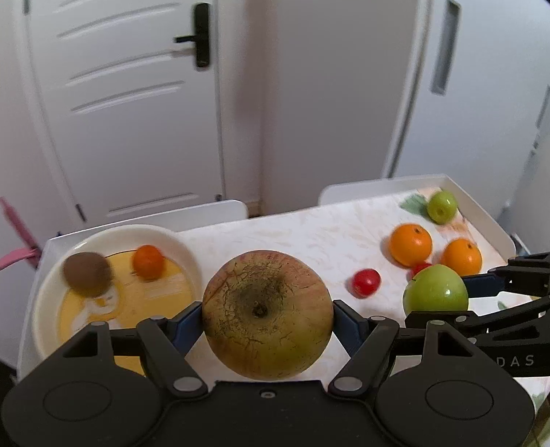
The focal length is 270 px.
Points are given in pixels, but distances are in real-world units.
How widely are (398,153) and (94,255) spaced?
0.525 meters

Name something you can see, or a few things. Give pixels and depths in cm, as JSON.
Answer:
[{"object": "small orange", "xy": [147, 262], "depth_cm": 25.9}, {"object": "green apple", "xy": [436, 289], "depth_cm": 15.6}, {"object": "large russet apple", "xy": [267, 314], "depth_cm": 11.8}, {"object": "kiwi", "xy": [87, 273], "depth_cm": 23.4}, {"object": "white bowl", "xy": [46, 283], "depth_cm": 21.9}, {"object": "white door", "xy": [126, 101], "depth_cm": 90.8}]

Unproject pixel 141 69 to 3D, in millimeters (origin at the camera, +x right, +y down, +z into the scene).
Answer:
(-513, -616, 848)

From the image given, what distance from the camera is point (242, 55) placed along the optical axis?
95.2 cm

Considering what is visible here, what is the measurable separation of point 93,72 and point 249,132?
2.480ft

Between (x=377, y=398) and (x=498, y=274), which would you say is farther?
(x=498, y=274)

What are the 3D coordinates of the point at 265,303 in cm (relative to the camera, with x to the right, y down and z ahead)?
(-0.4, 3.6, 12.0)

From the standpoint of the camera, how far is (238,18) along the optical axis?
83.7cm

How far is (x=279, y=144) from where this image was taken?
1.033m

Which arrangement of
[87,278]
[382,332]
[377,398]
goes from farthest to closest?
[87,278] > [382,332] > [377,398]

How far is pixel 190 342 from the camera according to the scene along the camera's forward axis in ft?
0.370

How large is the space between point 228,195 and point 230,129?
0.365 metres

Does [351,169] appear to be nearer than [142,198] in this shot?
Yes

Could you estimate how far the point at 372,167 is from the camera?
0.526 meters

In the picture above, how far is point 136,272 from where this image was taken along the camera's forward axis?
0.258 metres

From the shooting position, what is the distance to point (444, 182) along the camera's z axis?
17.38 inches

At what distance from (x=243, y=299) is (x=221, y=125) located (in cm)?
113.5

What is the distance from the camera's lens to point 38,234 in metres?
0.773
